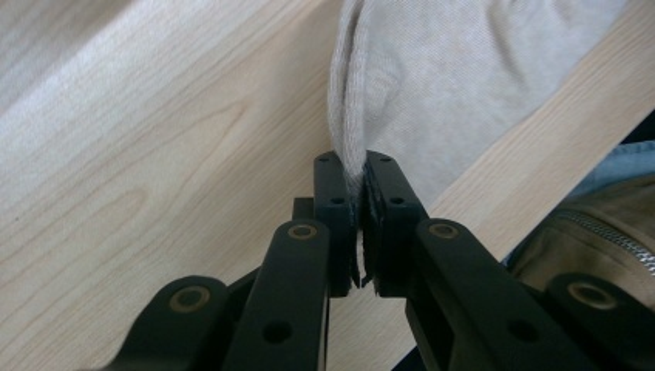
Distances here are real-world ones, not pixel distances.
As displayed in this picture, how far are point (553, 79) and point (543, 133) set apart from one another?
0.023 metres

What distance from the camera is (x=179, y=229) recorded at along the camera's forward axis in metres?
0.125

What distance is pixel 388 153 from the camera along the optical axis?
0.128 meters

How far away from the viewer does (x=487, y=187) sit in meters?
0.145

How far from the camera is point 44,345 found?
12.2 centimetres

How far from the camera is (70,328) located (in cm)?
12.2

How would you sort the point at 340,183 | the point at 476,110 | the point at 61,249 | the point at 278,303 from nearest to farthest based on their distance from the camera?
the point at 278,303
the point at 340,183
the point at 61,249
the point at 476,110

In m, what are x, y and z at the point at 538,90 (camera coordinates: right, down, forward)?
(0.090, -0.041, 0.142)

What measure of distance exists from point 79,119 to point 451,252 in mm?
126

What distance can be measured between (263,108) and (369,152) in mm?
44

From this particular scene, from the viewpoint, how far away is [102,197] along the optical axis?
11.9 centimetres

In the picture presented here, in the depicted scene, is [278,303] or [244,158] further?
[244,158]

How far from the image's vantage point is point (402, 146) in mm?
128

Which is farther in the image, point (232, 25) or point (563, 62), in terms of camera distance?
point (563, 62)

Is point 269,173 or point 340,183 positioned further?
point 269,173

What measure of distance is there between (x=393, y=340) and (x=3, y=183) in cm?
15.8

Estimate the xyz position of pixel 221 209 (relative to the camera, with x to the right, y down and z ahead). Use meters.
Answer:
(-0.040, 0.009, 0.127)

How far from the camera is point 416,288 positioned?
78 mm

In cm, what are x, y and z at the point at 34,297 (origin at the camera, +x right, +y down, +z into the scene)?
(-10.5, 4.0, 11.9)

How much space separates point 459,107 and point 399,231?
82 millimetres

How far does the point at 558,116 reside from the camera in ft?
0.483

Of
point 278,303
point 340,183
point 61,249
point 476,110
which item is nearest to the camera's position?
point 278,303

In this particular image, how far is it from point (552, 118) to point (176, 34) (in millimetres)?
157
